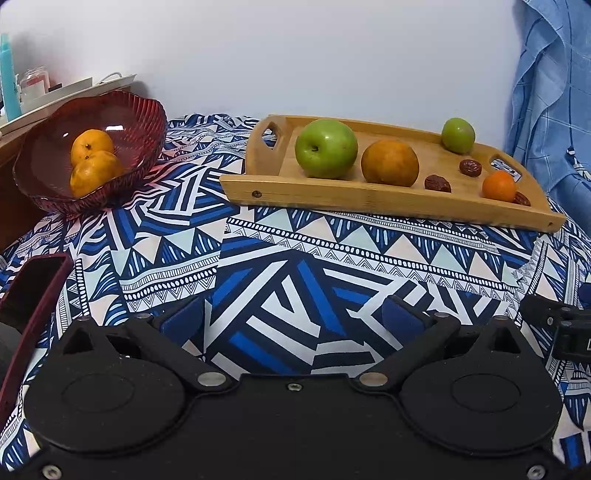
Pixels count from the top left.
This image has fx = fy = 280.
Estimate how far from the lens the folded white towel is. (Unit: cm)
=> I don't see any folded white towel in this image.
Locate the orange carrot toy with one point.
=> I can't answer that: there isn't an orange carrot toy in the photo.
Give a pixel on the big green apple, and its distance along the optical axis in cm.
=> (326, 148), 22.4 centimetres
